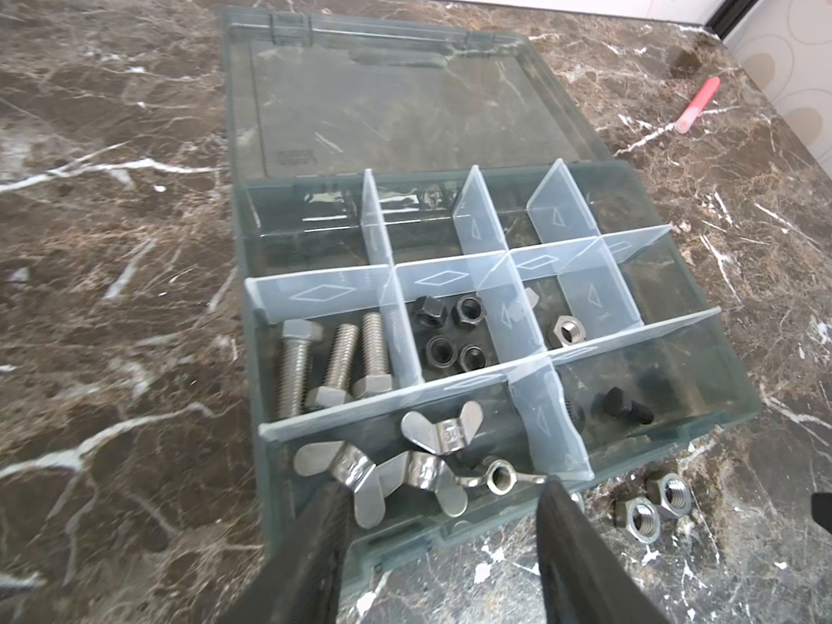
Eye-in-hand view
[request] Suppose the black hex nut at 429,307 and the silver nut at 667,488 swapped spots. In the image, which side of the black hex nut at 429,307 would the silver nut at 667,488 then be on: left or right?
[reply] left
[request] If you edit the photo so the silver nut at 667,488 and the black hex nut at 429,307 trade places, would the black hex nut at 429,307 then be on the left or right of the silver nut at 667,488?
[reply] right
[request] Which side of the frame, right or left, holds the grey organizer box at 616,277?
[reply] right
